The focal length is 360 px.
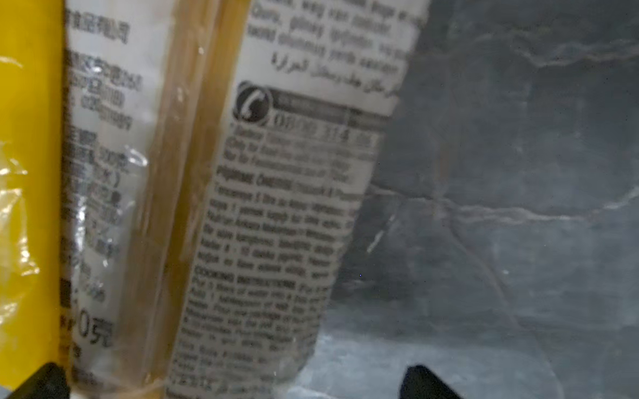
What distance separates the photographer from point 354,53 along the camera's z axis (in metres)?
0.070

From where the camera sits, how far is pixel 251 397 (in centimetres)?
9.6

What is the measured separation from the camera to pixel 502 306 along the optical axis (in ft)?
0.417

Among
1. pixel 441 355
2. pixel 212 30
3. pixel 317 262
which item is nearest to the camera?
pixel 212 30

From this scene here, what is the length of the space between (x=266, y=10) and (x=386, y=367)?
0.111m

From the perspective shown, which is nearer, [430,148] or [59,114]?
[59,114]

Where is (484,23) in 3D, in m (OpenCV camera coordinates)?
(0.038, -0.040, 0.096)

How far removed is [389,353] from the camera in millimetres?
129

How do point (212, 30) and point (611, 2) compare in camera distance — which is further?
point (611, 2)

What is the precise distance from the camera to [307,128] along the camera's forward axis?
0.072 metres

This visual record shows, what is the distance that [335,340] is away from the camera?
0.125 m

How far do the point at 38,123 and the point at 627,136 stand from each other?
0.143 m

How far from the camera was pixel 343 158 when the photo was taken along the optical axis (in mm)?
78

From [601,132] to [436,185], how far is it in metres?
0.041

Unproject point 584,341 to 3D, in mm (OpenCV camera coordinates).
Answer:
(77, 39, 135)

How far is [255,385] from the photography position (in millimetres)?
94

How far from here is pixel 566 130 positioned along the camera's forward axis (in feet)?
0.359

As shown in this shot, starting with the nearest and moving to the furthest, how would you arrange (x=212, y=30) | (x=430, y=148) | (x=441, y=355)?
(x=212, y=30) < (x=430, y=148) < (x=441, y=355)

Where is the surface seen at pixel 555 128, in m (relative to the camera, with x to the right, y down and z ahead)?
(0.059, -0.018, 0.109)

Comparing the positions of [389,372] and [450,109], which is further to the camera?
[389,372]

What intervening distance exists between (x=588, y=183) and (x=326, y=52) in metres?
0.086

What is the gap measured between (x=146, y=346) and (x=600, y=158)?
12.4 cm
